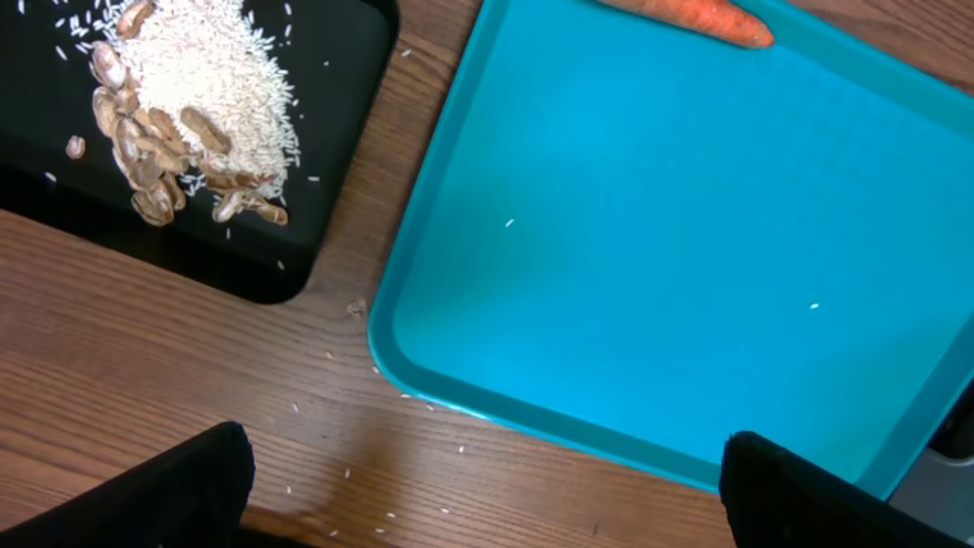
(1) How far ahead, along the approach direction, is the black tray at (x=327, y=181) from the gripper fingers? I need it in centimeters. Format: JSON
Solution: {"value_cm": 22.1}
(2) If the gripper were to line up with the black tray at (x=327, y=181), would it shift left or right? Format: JSON
Solution: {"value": "left"}
